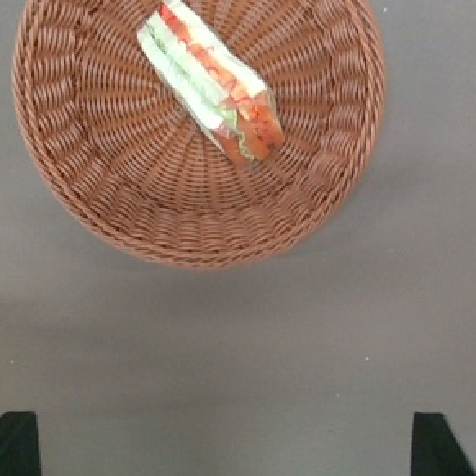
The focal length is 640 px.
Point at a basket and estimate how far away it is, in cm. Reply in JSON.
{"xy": [115, 144], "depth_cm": 55.1}
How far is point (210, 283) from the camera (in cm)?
60.2
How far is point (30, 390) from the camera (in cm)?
62.7
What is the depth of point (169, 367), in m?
0.625
